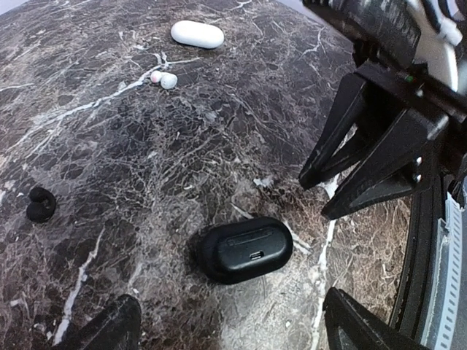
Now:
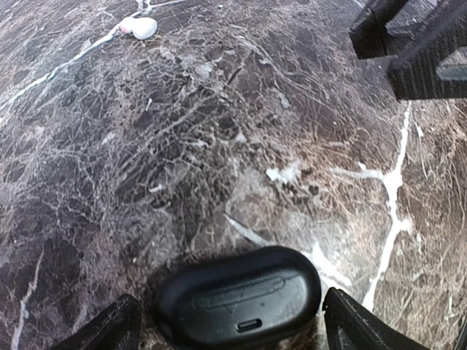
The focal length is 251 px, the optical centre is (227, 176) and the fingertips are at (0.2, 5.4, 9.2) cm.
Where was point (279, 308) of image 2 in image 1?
[271, 247]
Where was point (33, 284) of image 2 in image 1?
[94, 252]
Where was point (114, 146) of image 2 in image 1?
[157, 160]
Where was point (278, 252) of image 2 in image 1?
[267, 219]
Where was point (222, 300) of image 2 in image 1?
[241, 240]
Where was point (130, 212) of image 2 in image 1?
[172, 201]
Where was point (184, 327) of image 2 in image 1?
[221, 257]
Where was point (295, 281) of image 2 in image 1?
[279, 233]
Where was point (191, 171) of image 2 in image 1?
[209, 178]
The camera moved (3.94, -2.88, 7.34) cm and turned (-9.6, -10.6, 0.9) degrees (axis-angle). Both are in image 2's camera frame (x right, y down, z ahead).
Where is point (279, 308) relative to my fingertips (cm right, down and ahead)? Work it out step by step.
Same point in image 1: (271, 247)
Lens distortion: too large to triangulate
Depth ≈ 8.0 cm
Right of the camera ≈ 1.9 cm
Down from the camera ≈ 4.7 cm
Offset = (right, down, depth) − fingertips = (1.9, 4.7, 8.0) − (0.2, 5.4, 9.2) = (1.7, -0.7, -1.2) cm
Between the fingers? maybe
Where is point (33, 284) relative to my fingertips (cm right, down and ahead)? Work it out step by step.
Same point in image 1: (94, 252)
Lens distortion: too large to triangulate
Depth ≈ 9.3 cm
Right of the camera ≈ -9.9 cm
Down from the camera ≈ 5.5 cm
Offset = (right, down, depth) − fingertips = (-9.9, 5.5, 9.3) − (0.2, 5.4, 9.2) = (-10.1, 0.1, 0.1) cm
Between the fingers? no
